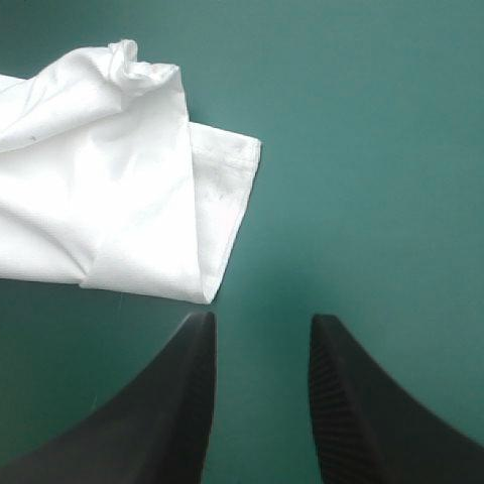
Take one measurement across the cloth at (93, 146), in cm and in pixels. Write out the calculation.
Actual span ~ 14.8 cm
Edge pixels: (77, 283), (105, 47)
Apparent span = sqrt((105 - 77)**2 + (283 - 47)**2) = 238 px
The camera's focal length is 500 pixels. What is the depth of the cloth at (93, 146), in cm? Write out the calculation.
Depth = focal length * actual span / apparent span = 500 * 14.8 / 238 = 31.1 cm
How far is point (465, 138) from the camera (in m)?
0.329
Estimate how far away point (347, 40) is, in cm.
34.3
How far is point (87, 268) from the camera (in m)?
0.322
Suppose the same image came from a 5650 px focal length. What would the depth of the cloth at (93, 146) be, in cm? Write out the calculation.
Depth = focal length * actual span / apparent span = 5650 * 14.8 / 238 = 351.3 cm
